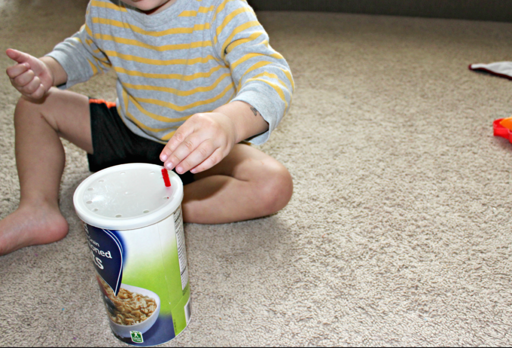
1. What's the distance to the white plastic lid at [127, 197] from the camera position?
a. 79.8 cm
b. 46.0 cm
a
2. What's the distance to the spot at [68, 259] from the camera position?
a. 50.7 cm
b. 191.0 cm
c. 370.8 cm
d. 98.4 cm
d
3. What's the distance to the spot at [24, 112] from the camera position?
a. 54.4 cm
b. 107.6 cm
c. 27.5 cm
b
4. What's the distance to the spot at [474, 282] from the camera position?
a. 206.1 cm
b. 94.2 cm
b
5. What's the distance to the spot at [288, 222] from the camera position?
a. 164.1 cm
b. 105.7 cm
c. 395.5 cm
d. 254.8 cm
b
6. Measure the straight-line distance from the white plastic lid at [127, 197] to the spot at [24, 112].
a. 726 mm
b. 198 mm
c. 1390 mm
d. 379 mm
d
